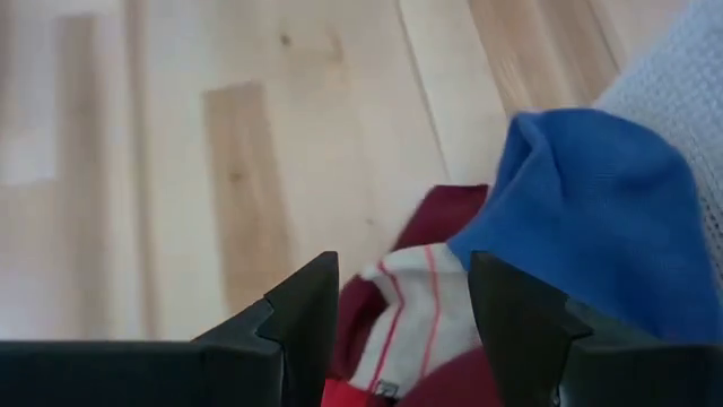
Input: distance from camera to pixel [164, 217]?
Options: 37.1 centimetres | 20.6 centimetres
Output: 20.6 centimetres
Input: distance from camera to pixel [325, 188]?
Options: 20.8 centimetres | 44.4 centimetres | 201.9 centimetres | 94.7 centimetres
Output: 20.8 centimetres
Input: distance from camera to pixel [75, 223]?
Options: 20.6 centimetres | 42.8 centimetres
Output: 20.6 centimetres
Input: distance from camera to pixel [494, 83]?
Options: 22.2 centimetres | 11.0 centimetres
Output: 22.2 centimetres
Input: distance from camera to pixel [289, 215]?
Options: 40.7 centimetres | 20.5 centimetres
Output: 20.5 centimetres
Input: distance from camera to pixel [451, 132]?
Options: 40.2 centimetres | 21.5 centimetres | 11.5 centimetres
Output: 21.5 centimetres
